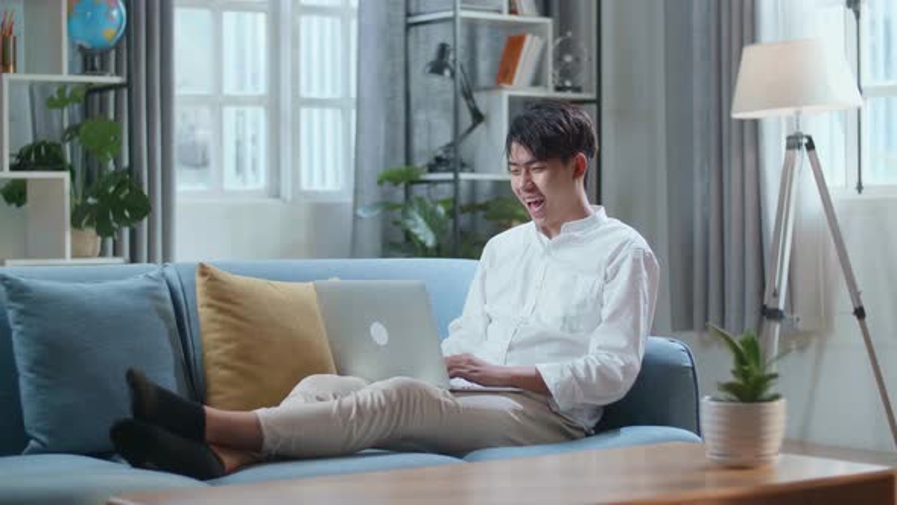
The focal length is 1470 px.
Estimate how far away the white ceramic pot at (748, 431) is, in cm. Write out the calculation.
Endpoints: (701, 429), (785, 429)
Physical size ≈ 14.0 cm
Apparent size = 785 - 701 = 84 px
Distance from the camera = focal length · physical size / apparent size = 1470 · 14.0 / 84 = 245.0 cm
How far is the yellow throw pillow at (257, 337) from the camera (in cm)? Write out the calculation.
Endpoints: (252, 276), (252, 409)
Physical size ≈ 27.5 cm
Apparent size = 409 - 276 = 133 px
Distance from the camera = focal length · physical size / apparent size = 1470 · 27.5 / 133 = 303.9 cm
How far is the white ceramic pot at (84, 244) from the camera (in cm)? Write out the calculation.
Endpoints: (71, 243), (101, 243)
Physical size ≈ 10.2 cm
Apparent size = 101 - 71 = 30 px
Distance from the camera = focal length · physical size / apparent size = 1470 · 10.2 / 30 = 499.8 cm
